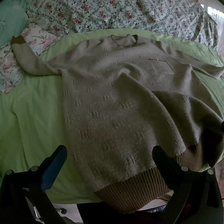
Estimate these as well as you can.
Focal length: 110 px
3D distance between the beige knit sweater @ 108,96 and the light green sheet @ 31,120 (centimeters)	21.7
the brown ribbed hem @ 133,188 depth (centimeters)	15.0
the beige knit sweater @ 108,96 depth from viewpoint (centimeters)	25.4
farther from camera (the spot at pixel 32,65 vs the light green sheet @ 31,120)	spot at pixel 32,65
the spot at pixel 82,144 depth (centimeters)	19.8
